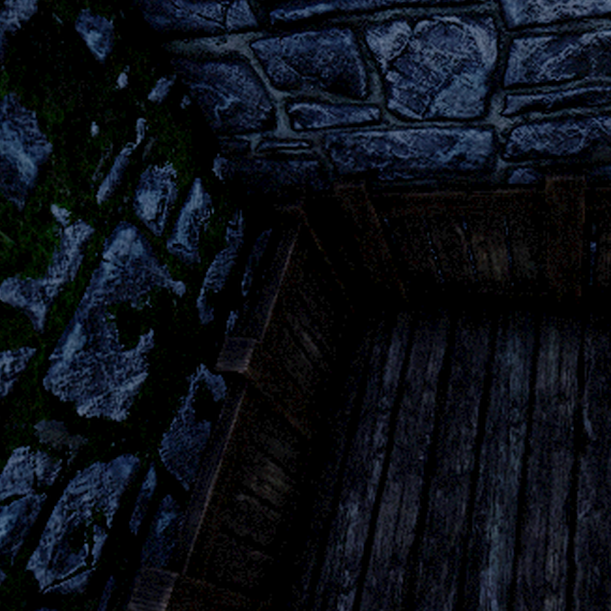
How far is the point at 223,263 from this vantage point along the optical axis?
10.4ft

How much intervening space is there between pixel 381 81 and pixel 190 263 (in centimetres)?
118

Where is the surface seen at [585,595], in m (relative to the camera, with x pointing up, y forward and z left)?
(-1.35, 2.59, -1.31)

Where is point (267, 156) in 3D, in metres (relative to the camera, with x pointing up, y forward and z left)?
(0.73, 3.09, 0.17)

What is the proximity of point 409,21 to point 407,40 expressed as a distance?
0.25 feet

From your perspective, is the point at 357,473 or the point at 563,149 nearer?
the point at 563,149

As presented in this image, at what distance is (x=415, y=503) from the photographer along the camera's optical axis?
3.12 m

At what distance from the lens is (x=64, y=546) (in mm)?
2251

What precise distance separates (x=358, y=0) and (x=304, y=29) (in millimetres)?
260

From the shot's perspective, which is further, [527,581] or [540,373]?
[540,373]

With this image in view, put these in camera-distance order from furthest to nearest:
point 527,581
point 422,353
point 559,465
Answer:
1. point 422,353
2. point 559,465
3. point 527,581

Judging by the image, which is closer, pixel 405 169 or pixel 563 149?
pixel 563 149

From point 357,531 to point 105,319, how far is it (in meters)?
1.72

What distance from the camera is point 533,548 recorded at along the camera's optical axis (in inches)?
109

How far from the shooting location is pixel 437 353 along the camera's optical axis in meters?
3.57

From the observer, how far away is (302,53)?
8.24ft

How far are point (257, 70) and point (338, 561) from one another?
2.42 meters

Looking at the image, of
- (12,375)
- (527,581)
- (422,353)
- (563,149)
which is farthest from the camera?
(422,353)

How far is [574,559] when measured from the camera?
2689mm

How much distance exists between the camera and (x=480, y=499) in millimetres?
3000

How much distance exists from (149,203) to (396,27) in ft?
4.00

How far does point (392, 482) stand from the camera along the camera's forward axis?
3.22 meters

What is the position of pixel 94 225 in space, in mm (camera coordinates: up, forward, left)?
(290, 2370, 777)
